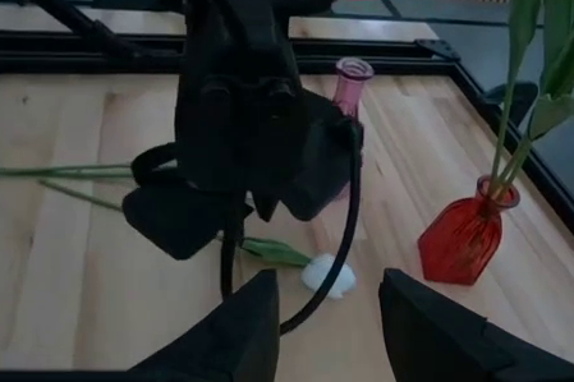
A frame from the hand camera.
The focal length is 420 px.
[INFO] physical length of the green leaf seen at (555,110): 25 mm
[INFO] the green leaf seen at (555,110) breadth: 17 mm
